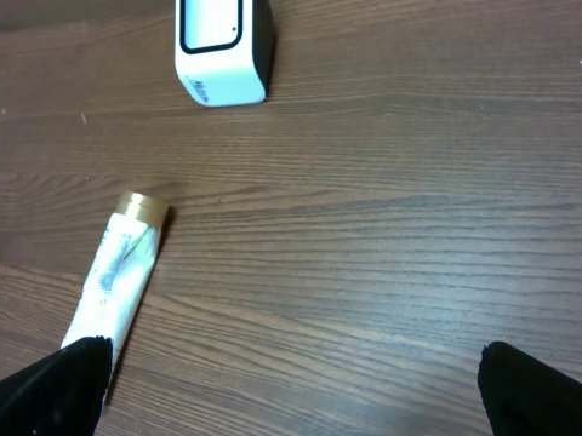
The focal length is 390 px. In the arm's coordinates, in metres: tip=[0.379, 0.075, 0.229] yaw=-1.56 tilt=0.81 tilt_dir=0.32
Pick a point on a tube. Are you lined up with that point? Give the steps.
Tube: at (126, 253)
Going straight down, the gripper lands at: (387, 354)
Offset right in the image ≈ -0.235 m
Offset up in the image ≈ 0.090 m
Image right, in the arm's axes = (cos(yaw), sin(yaw)) = (cos(-1.56), sin(-1.56)) = (0.011, -1.000)
Image up, in the arm's axes = (-sin(yaw), cos(yaw)) = (1.000, 0.011)
Move = offset right * image right + offset up * image up = -0.235 * (0.011, -1.000) + 0.090 * (1.000, 0.011) = (0.087, 0.236) m
New position = tip + move = (0.379, 0.075) + (0.087, 0.236) = (0.466, 0.311) m
Length of the move = sqrt(0.087^2 + 0.236^2) = 0.252 m
Lined up (within 0.02 m)? 0.252 >= 0.02, so no
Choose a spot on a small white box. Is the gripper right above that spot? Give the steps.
Small white box: at (223, 28)
Going straight down, the gripper lands at: (387, 354)
Offset right in the image ≈ -0.130 m
Offset up in the image ≈ 0.302 m
Image right, in the arm's axes = (cos(yaw), sin(yaw)) = (cos(-1.56), sin(-1.56)) = (0.011, -1.000)
Image up, in the arm's axes = (-sin(yaw), cos(yaw)) = (1.000, 0.011)
Move = offset right * image right + offset up * image up = -0.130 * (0.011, -1.000) + 0.302 * (1.000, 0.011) = (0.301, 0.133) m
New position = tip + move = (0.379, 0.075) + (0.301, 0.133) = (0.680, 0.208) m
Length of the move = sqrt(0.301^2 + 0.133^2) = 0.329 m
Lined up (within 0.02 m)? 0.329 >= 0.02, so no
